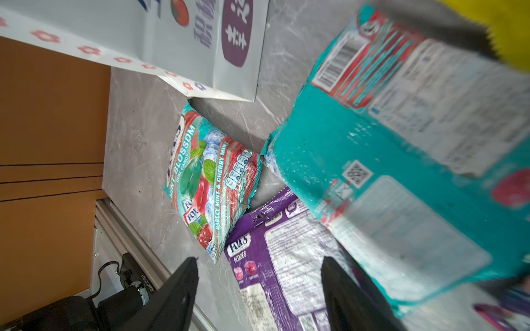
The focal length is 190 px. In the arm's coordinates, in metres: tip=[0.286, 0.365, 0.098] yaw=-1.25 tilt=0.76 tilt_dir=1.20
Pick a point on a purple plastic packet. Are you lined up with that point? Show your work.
Purple plastic packet: at (280, 243)
Going straight down, the gripper lands at: (308, 225)
Offset right in the picture ≈ -0.022 m
Offset up in the picture ≈ -0.017 m
Picture right, in the arm's axes = (cos(yaw), sin(yaw)) = (cos(-1.25), sin(-1.25)) = (0.315, -0.949)
Picture up, in the arm's axes = (-sin(yaw), cos(yaw)) = (0.949, 0.315)
Move = offset right · picture right + offset up · picture up = -0.022 · (0.315, -0.949) + (-0.017) · (0.949, 0.315) = (-0.023, 0.016) m
Target = tip + move = (0.286, 0.365) + (-0.023, 0.016) = (0.263, 0.381) m
Length of the move = √((-0.023)² + 0.016²) = 0.028 m
Lined up (within 0.02 m)? 0.028 ≥ 0.02, so no
